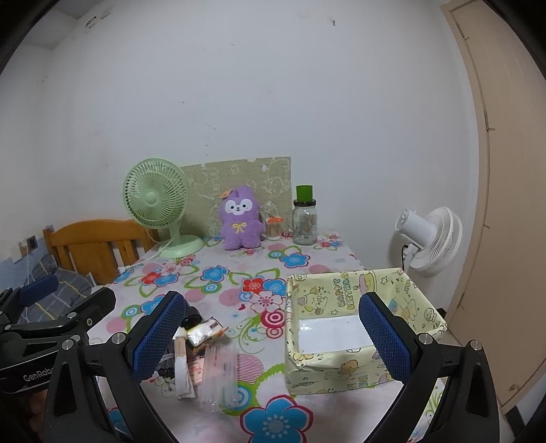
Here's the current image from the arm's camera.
[request] Which one is more in the foreground, pixel (370,173) or the yellow paper box at (327,296)?
[reply] The yellow paper box at (327,296) is nearer the lens.
[request] Give me the depth of pixel (406,104). (Unit: centimetres) A rough figure will do.
[reply] Looks like 63 cm.
[request] Am I right that pixel (300,86) is closer to the camera than pixel (242,275), or not? Return a boolean.
[reply] false
[request] distance from camera to pixel (197,125) (centimetres)? A rough figure will do.
[reply] Its depth is about 67 cm.
[request] Taking depth into account, what's the distance between pixel (370,173) and the yellow paper box at (327,296) (centimetres)? A rough figure will do.
[reply] approx 62 cm
[request] Distance of pixel (322,377) from the lens (centimetres)? A rough figure will do.
[reply] Close to 18 cm.
[request] At what distance from the camera does pixel (427,99) appear (centimetres)? A rough figure will do.
[reply] Pixel (427,99) sits about 61 cm away.
